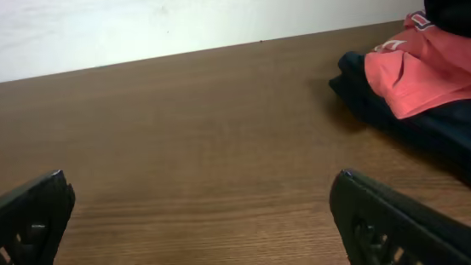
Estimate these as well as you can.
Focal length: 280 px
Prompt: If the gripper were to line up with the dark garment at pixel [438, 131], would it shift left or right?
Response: right

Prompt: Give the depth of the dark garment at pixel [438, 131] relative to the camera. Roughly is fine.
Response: 26 centimetres

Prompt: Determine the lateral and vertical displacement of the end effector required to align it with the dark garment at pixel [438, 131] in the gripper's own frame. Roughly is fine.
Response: right: 22 centimetres and down: 5 centimetres

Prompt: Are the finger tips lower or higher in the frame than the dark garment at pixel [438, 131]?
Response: lower

